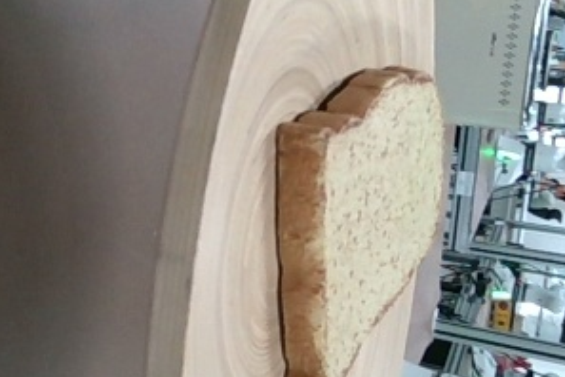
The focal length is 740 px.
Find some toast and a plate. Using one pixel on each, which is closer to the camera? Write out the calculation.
Toast: pixel (368, 218), depth ≈ 27.0 cm
Plate: pixel (303, 2), depth ≈ 23.1 cm
Depths: 23.1 < 27.0
Answer: plate
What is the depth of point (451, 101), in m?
1.081
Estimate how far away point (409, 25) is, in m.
0.323
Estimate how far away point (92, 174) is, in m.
0.387
